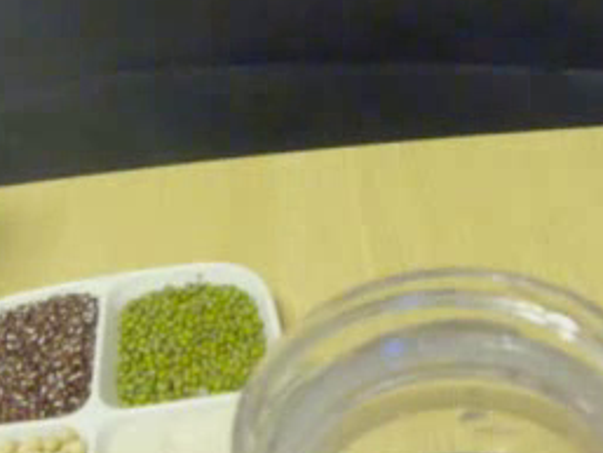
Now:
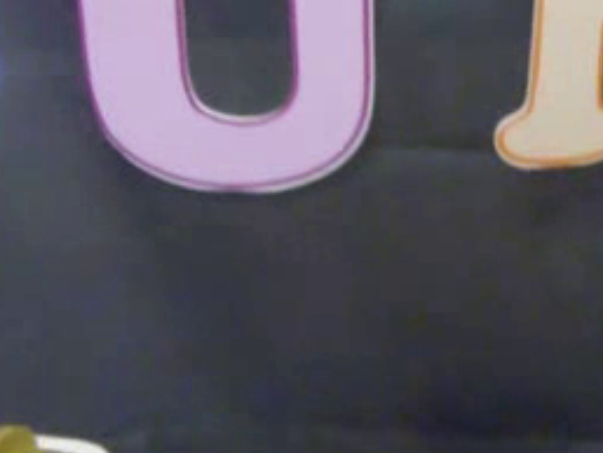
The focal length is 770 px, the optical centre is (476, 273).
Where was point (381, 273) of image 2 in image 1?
out of view
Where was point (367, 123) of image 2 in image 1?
out of view
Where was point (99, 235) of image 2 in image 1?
out of view
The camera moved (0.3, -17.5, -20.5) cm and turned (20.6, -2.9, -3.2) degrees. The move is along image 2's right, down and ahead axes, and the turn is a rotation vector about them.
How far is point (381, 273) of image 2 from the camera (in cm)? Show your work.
In image 1: out of view, so can't triangulate
Depth by eye: about 73.0 cm
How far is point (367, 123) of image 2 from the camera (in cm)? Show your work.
In image 1: out of view, so can't triangulate
Depth by eye: about 67.3 cm
